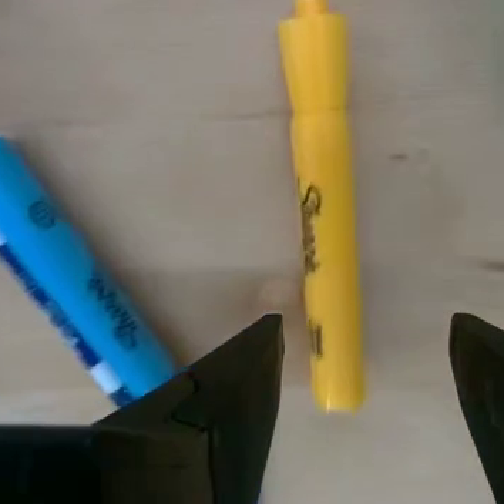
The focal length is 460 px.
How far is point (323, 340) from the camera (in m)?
0.15
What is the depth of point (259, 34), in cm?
13.5
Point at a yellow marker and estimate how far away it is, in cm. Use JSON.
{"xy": [321, 205], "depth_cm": 14.0}
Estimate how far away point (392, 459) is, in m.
0.18
